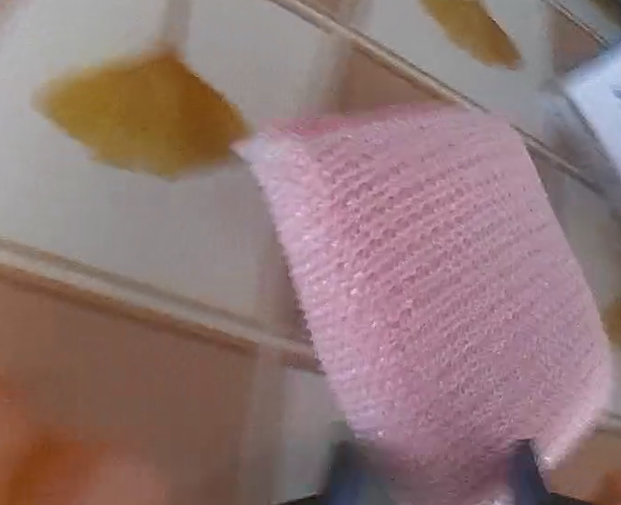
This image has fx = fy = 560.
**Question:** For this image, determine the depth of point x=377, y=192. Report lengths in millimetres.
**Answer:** 124

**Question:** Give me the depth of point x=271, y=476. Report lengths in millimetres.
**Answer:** 120

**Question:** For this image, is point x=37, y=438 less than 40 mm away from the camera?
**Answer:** no

